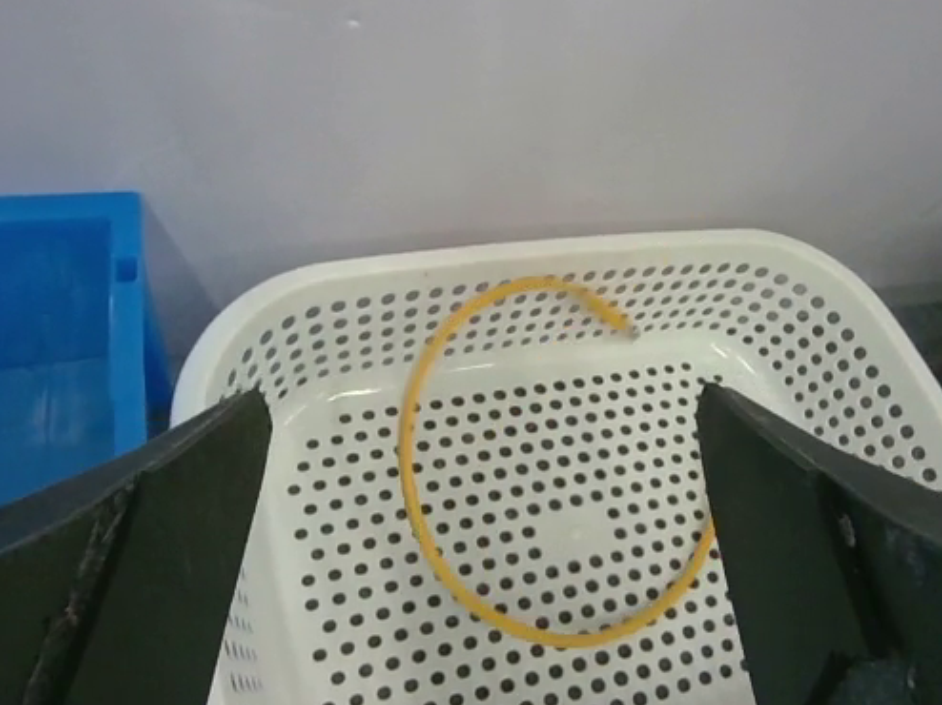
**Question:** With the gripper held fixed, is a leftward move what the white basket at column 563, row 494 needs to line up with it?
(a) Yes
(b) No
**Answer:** (a)

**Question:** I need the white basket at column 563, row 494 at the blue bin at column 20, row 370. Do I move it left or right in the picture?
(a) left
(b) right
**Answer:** (a)

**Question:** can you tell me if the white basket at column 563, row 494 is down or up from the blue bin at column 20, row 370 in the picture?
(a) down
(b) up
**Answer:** (a)

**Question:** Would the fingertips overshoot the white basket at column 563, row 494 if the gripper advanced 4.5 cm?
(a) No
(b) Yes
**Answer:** (a)

